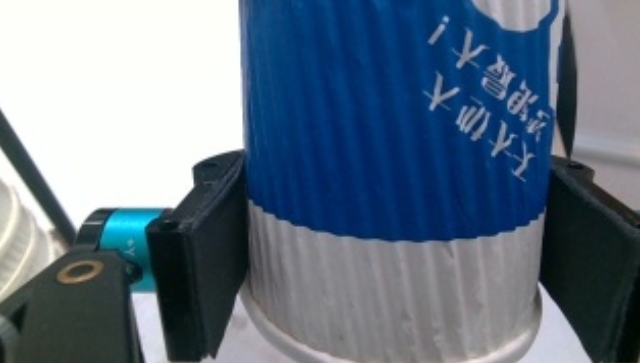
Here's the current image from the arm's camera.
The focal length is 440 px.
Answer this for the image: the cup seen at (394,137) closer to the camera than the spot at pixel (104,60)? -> yes
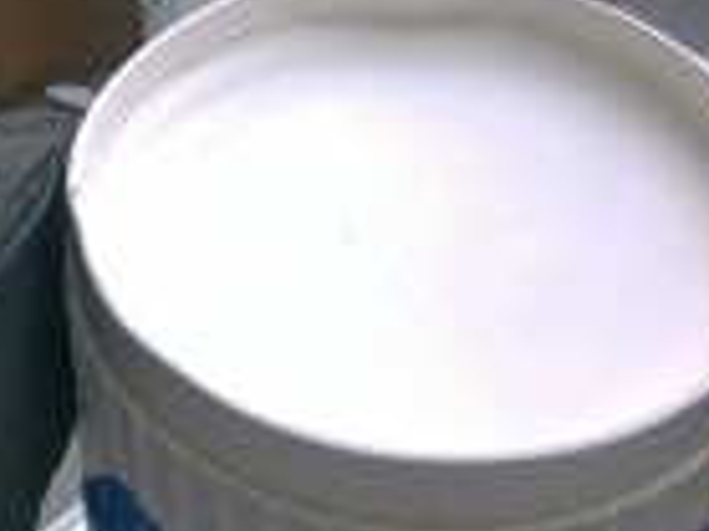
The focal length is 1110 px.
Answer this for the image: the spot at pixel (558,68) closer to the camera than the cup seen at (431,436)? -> no
